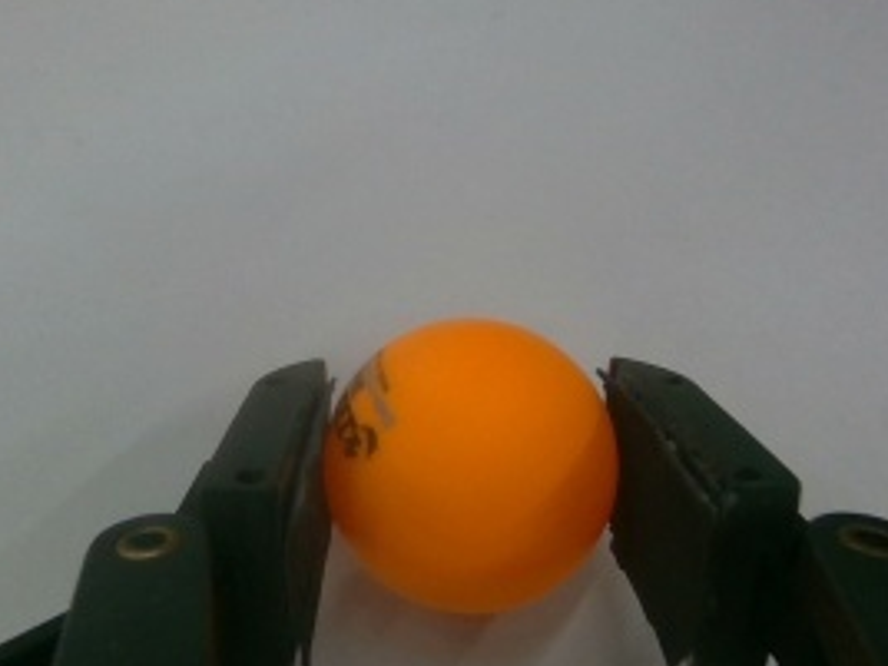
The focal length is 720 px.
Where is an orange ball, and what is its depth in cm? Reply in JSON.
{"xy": [468, 439], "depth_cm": 7.2}
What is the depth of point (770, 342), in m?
0.146
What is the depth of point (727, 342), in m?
0.145
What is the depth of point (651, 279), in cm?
15.2
